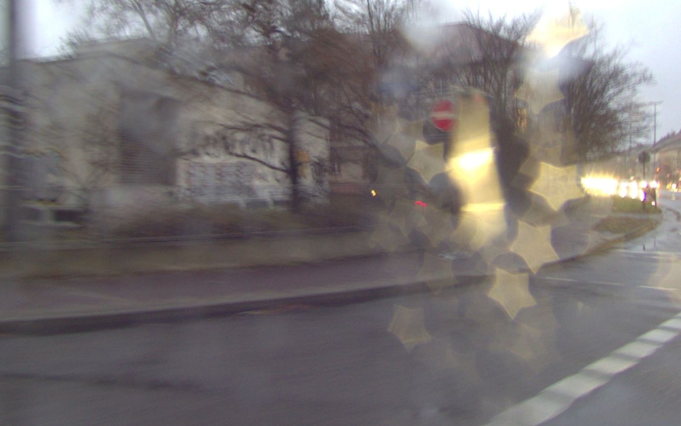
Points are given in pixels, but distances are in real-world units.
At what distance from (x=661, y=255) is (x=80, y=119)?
15.4m

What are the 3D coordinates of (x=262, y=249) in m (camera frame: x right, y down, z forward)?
(-1.33, 0.59, 9.17)

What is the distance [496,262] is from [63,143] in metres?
13.0

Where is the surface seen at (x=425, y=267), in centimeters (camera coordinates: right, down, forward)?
(143, 89, 938)

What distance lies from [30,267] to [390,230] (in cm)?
641

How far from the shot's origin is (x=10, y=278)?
7.35m

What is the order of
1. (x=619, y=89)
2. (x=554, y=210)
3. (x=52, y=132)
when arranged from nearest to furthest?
1. (x=52, y=132)
2. (x=554, y=210)
3. (x=619, y=89)

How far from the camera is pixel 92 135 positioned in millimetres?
15634

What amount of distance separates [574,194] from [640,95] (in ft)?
48.2

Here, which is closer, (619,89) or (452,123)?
(452,123)

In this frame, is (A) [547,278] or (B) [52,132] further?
(B) [52,132]

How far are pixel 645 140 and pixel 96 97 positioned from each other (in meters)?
34.0

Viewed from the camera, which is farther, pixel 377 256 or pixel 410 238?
pixel 410 238

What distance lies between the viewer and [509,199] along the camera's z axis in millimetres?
16129

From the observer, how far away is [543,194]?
2053cm

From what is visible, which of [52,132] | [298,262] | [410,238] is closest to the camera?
[298,262]

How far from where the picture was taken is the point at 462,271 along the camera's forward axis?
9111mm

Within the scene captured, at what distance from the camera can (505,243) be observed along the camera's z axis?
529 inches

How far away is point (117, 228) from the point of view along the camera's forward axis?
27.9ft

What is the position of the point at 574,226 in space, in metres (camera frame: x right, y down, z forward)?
(7.14, 0.39, 17.05)

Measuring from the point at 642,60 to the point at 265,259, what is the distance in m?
32.5

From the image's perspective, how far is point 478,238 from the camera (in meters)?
13.6

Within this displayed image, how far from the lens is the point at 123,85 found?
10.6 meters
